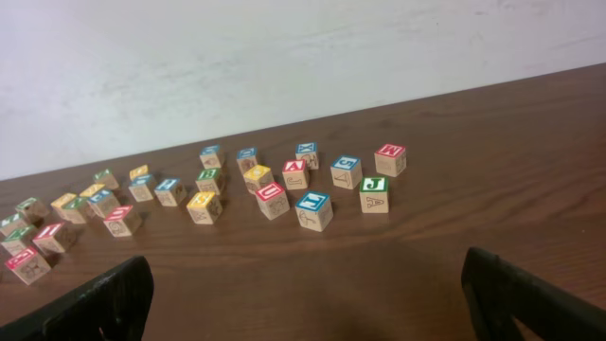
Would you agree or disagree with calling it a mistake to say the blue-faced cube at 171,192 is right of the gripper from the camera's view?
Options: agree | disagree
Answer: agree
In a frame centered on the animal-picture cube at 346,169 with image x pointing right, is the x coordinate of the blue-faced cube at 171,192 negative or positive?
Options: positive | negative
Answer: negative
